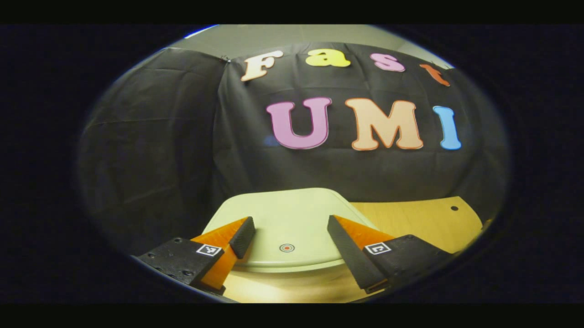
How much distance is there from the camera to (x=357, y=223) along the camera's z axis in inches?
4.78

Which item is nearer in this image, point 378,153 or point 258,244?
point 258,244

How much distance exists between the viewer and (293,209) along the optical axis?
0.678ft

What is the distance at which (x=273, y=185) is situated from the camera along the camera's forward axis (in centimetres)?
78.3

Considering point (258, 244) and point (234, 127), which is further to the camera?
point (234, 127)

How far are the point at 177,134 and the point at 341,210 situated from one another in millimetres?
735

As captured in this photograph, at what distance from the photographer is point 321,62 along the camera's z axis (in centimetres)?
51.8

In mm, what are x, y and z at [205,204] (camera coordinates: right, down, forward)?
(-506, 260, 704)

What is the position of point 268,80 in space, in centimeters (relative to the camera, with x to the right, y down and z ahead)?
(-11.8, -49.6, 60.9)

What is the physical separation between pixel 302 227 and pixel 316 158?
513 mm

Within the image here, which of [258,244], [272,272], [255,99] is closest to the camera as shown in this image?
[272,272]

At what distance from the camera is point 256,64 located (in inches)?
24.24

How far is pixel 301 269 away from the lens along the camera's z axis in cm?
9.9

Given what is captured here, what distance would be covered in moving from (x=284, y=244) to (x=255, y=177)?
0.700 metres

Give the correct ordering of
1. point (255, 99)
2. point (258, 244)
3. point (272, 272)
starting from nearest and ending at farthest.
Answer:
point (272, 272), point (258, 244), point (255, 99)

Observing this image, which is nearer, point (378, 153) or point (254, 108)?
point (378, 153)

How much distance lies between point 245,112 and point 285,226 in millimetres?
723

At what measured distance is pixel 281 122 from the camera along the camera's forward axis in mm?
645

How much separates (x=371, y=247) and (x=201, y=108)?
887 millimetres

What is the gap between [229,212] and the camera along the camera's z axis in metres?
0.201

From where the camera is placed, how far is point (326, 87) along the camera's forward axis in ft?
1.745

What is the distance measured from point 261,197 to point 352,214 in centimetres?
15.8

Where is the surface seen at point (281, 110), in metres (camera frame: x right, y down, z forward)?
(-0.050, -0.296, 0.624)
